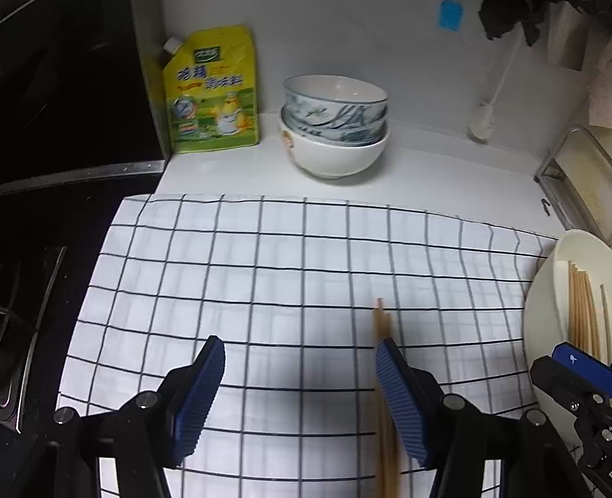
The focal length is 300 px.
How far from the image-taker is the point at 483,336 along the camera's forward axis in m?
0.271

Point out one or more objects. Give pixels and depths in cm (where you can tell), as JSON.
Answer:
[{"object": "black-checked white cloth", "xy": [281, 279], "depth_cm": 28.9}, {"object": "metal rack", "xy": [591, 181]}, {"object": "cloth stand stacked bowls", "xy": [334, 125], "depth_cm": 28.9}, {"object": "white counter", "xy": [439, 166], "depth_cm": 43.7}, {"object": "yellow seasoning pouch", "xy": [213, 93], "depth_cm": 35.4}]

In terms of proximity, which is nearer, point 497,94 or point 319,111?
point 319,111

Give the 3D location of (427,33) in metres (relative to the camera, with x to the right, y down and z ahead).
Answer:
(0.161, -0.288, 0.300)

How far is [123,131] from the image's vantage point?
327 millimetres

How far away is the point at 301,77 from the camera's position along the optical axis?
330 millimetres

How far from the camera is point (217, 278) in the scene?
0.931 ft

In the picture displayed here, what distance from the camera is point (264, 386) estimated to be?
0.230 meters

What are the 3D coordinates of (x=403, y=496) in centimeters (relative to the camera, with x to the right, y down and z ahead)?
(8.3, 20.4, 17.7)

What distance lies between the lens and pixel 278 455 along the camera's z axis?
0.196 metres

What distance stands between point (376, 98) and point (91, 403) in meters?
0.431

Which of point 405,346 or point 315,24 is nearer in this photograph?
point 405,346

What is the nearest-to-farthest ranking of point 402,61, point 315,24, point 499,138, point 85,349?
point 85,349, point 315,24, point 402,61, point 499,138

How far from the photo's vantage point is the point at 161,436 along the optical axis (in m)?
0.060

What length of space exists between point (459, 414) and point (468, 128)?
1.591ft

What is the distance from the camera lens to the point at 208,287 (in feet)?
0.909

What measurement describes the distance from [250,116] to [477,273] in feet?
1.172

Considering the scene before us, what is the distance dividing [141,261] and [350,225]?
22.8 centimetres
